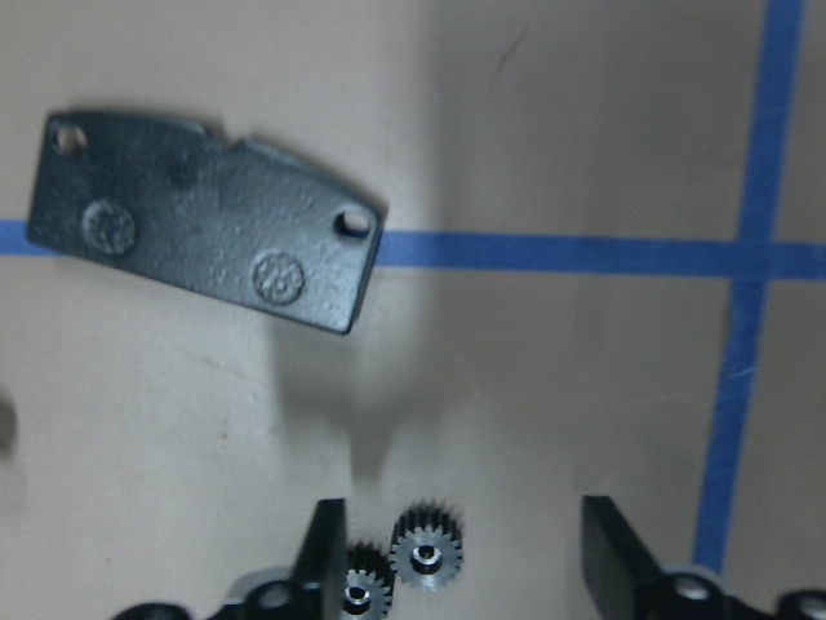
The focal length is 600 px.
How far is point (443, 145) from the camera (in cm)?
16.0
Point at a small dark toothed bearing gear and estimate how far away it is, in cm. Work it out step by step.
Position in the image: (426, 548)
Edge pixels: (426, 505), (426, 589)
Size in the image = 589 - 505 = 84 px
Actual size: about 2.5 cm
Depth = focal length * actual size / size in the image = 600 * 2.5 / 84 = 17.9 cm
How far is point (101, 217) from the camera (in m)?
0.157
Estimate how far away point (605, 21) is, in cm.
15.3
